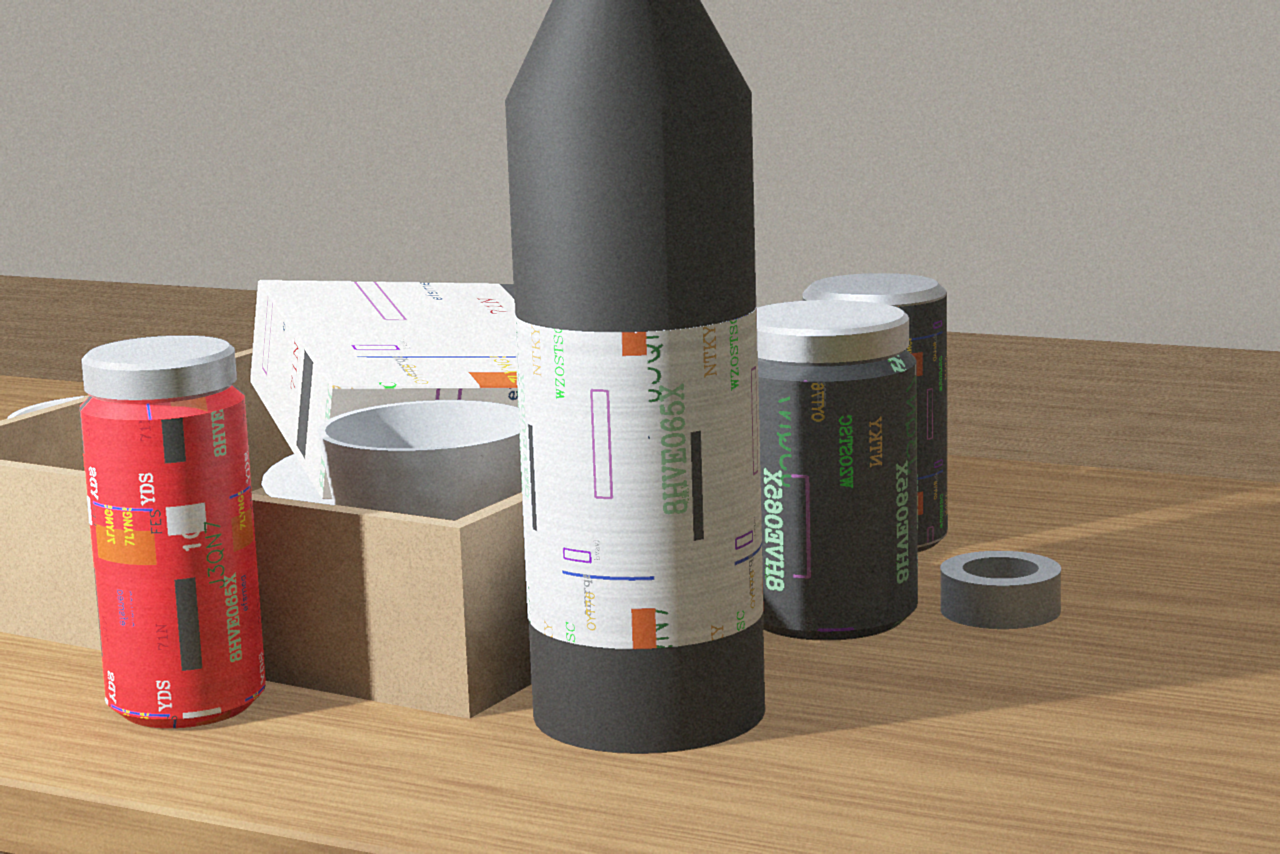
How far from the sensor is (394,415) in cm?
101.3

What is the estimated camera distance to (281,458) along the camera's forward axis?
1247 mm

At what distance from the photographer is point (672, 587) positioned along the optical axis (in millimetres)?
841

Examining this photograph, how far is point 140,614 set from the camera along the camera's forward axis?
880mm

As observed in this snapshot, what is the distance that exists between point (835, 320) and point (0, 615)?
380 mm

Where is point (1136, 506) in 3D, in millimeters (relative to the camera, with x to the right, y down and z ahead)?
(242, 39, 1155)

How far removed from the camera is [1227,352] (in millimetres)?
5448

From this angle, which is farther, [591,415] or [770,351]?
[770,351]

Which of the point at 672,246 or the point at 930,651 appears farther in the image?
the point at 930,651

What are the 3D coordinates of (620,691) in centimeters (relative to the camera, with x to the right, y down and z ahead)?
(-0.7, 9.5, 85.0)

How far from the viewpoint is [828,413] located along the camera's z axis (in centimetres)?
94.3

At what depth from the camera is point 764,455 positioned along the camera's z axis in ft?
3.14

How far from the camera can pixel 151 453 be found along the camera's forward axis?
865 millimetres

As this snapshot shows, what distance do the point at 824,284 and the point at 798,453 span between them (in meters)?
0.16

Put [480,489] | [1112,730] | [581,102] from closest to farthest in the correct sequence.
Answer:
[581,102]
[1112,730]
[480,489]

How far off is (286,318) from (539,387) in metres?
0.31

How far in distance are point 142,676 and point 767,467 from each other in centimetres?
26.1
